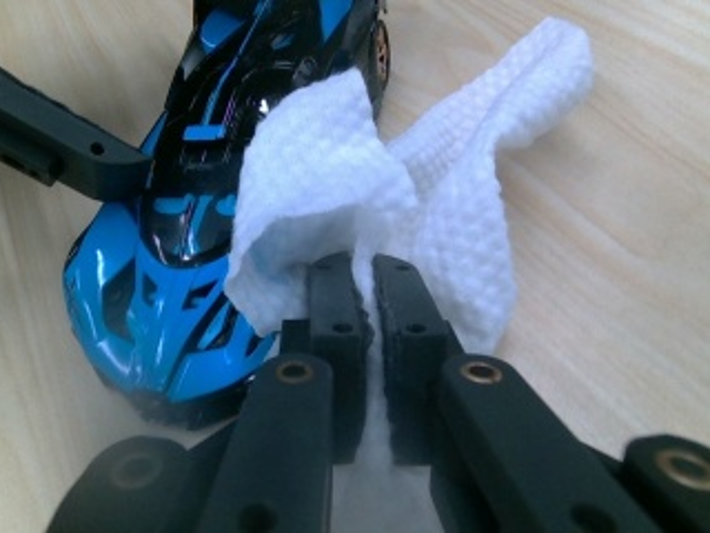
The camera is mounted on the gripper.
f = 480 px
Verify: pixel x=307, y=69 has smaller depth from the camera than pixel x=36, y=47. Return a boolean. True
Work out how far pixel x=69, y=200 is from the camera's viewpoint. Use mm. 167 mm.
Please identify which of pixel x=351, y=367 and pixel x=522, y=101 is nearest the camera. Pixel x=351, y=367.
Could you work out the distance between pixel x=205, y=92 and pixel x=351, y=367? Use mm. 89 mm.
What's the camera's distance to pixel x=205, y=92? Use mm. 124 mm.
